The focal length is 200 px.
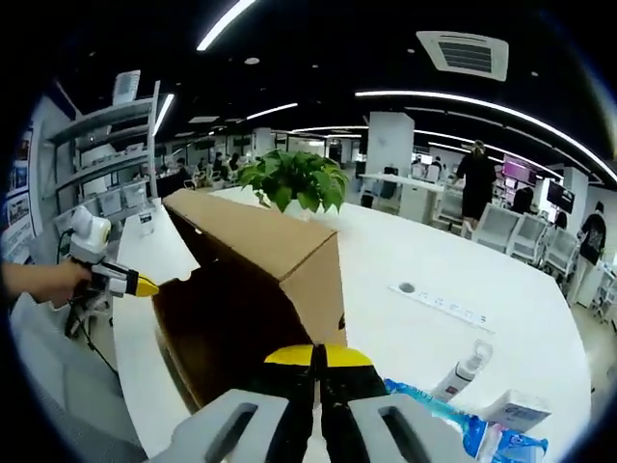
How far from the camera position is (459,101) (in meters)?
2.789

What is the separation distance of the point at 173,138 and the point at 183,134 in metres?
0.377

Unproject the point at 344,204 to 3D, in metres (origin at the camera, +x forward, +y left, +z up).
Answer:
(1.164, -0.155, 0.256)

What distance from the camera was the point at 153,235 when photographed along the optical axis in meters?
0.675

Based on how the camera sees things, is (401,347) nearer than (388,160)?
Yes

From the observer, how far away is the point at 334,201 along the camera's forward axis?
64.6cm

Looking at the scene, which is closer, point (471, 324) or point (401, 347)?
point (401, 347)

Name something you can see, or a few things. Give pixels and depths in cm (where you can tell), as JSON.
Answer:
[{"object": "blue pack", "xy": [453, 414]}, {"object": "bottle", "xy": [463, 371], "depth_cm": 15.4}, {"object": "power strip", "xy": [448, 304], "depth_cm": 38.8}]

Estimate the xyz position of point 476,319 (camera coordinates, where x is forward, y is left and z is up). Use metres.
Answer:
(0.331, -0.352, -0.160)

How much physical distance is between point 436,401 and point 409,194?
10.190 ft

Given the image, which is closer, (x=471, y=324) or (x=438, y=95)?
(x=471, y=324)

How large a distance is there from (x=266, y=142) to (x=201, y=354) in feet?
21.581

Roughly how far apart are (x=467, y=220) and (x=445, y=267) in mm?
2061

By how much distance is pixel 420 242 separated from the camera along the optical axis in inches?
27.66

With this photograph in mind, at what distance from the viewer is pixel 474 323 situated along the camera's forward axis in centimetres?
32.2

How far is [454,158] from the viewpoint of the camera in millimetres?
4826

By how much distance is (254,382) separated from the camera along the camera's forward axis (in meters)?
0.062

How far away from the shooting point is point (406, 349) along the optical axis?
0.952ft
